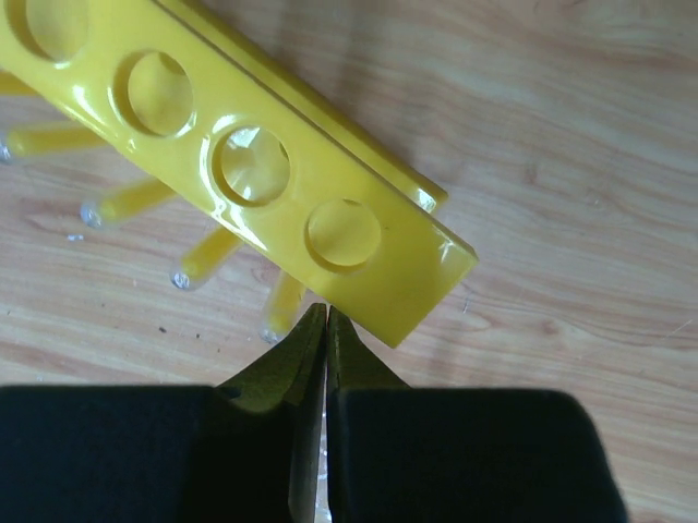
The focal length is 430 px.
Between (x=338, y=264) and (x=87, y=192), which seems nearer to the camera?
(x=338, y=264)

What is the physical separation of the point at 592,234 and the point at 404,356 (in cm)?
11.5

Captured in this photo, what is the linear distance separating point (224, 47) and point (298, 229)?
0.350ft

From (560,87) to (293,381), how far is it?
0.583 ft

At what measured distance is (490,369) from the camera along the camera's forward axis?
23.6 centimetres

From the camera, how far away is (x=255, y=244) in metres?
0.12

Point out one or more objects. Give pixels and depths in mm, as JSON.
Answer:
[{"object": "yellow rack", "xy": [328, 185], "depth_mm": 114}]

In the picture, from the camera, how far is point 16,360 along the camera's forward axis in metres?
0.26

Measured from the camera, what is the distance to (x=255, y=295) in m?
0.23

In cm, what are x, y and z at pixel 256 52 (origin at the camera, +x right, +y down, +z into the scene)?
(-3.9, -9.0, 18.5)

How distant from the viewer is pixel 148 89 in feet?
0.39

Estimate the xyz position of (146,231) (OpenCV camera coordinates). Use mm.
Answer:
(-106, -14, 224)

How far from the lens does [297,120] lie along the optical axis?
0.11 metres

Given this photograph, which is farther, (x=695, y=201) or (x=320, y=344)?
(x=695, y=201)

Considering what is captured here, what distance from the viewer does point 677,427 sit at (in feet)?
0.78

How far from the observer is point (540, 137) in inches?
7.60

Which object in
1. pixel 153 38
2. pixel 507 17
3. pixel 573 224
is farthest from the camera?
pixel 573 224

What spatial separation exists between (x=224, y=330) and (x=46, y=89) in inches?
6.05
